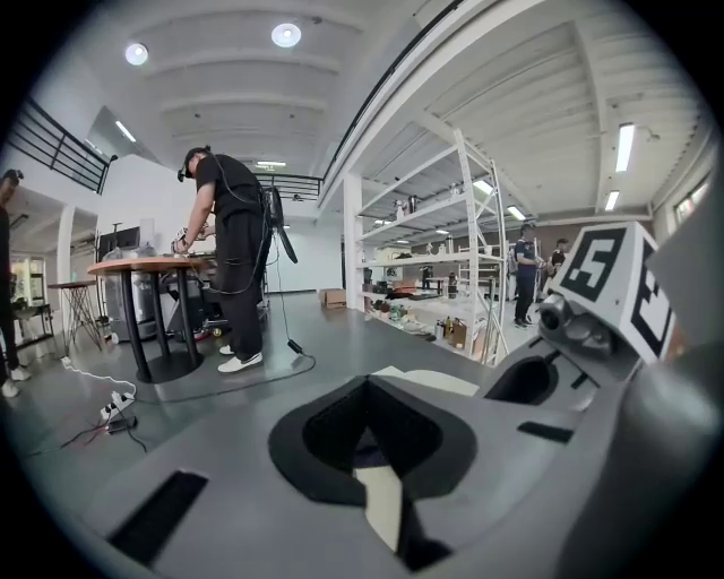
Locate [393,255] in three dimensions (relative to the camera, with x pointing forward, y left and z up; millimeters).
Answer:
(1948, -338, 415)

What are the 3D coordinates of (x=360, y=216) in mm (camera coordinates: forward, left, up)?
(2692, 63, 1228)

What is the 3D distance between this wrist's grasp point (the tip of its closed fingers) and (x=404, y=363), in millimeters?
1100

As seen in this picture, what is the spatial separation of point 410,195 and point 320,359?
2.02 meters

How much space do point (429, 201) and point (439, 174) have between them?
689 mm

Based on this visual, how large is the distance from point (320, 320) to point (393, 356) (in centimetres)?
127.3

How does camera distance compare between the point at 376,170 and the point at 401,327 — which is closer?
the point at 401,327

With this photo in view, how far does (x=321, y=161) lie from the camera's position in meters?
5.27

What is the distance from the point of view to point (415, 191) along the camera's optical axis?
1796 mm

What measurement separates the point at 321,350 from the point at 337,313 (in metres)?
1.21

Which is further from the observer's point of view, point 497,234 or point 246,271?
point 497,234

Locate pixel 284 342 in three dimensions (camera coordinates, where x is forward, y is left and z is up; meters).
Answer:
(1.471, 0.741, -0.481)

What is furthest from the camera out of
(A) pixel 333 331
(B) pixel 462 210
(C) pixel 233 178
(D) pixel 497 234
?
(D) pixel 497 234

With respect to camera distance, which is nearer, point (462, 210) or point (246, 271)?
point (246, 271)

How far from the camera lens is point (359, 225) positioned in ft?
8.93

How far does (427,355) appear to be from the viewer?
115.8 centimetres

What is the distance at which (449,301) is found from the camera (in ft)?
5.26

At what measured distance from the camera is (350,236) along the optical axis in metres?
2.71

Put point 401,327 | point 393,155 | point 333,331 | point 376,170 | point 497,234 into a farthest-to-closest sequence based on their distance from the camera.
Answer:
point 497,234
point 376,170
point 393,155
point 401,327
point 333,331

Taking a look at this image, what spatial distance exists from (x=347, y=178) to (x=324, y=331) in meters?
2.52

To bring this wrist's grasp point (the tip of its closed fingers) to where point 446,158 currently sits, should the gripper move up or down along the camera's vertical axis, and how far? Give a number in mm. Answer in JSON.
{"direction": "up", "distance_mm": 1147}

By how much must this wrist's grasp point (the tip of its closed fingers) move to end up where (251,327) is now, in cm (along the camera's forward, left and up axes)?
(82.0, 70.0, -17.4)

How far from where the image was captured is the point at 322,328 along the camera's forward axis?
187.6 cm

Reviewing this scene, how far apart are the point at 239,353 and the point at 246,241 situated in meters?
0.70

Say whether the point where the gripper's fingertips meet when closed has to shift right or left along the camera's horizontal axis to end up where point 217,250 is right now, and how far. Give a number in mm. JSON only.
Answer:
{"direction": "left", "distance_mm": 855}

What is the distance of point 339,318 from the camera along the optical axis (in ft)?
7.51

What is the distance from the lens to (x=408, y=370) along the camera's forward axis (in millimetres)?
988
